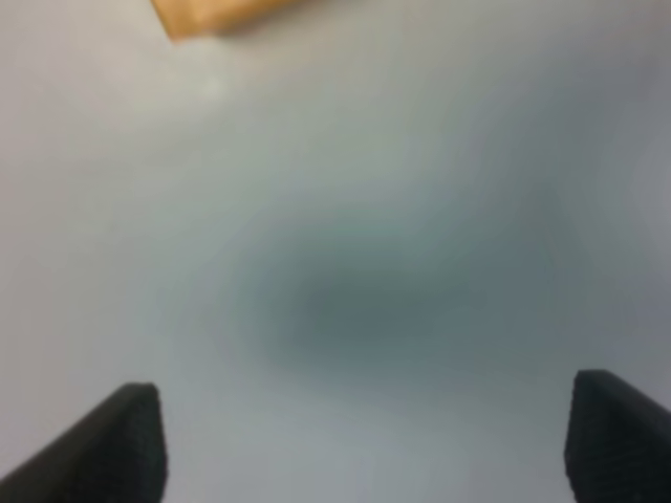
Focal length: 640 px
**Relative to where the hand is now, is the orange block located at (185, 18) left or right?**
Confirmed: left.

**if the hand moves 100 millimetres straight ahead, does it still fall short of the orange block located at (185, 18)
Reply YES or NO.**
NO

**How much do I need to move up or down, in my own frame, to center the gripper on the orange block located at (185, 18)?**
Around 66 millimetres up, I think.

